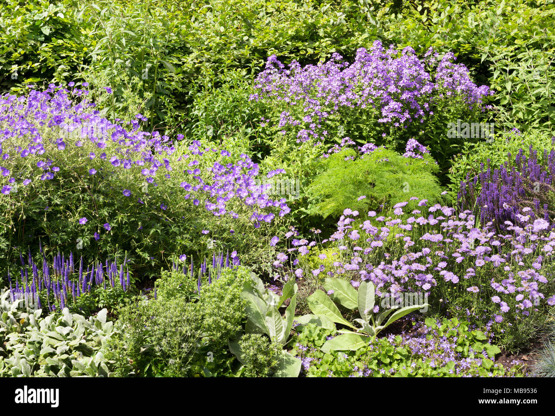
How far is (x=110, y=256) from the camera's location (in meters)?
3.65

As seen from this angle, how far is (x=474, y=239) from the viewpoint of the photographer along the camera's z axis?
12.4 feet

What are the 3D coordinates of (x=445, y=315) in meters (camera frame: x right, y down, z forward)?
(1.22, 0.78, 3.58)

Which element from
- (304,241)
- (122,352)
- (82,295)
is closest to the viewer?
(122,352)

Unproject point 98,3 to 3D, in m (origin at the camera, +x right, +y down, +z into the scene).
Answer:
(-2.64, -3.02, 7.25)

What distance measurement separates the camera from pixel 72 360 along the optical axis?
2.90 meters

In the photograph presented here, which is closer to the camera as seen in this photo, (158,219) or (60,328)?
(60,328)

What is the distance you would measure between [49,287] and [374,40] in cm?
531

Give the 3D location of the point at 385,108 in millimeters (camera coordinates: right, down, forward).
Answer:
(1164, -1081, 5320)

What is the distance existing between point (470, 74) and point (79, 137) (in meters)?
5.12

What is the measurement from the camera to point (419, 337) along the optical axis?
336 centimetres

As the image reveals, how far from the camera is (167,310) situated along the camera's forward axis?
2.89m

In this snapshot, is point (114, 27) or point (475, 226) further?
point (114, 27)

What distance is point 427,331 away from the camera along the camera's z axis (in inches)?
132

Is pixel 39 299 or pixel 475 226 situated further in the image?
pixel 475 226

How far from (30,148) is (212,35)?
410cm

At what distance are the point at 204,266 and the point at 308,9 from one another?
517 cm

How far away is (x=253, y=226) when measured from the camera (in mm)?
4281

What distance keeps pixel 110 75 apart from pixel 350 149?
301 centimetres

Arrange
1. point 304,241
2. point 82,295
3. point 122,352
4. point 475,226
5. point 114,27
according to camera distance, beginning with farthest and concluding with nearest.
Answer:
1. point 114,27
2. point 475,226
3. point 304,241
4. point 82,295
5. point 122,352

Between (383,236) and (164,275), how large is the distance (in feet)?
5.42

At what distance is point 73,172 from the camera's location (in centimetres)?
368

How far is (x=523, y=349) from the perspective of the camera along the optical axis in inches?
129
